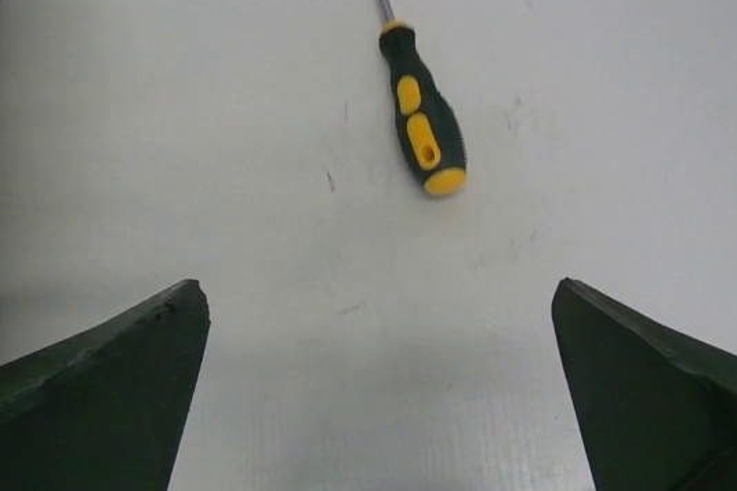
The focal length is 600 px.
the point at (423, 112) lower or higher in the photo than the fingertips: higher
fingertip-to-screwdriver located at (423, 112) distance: 6.1 inches
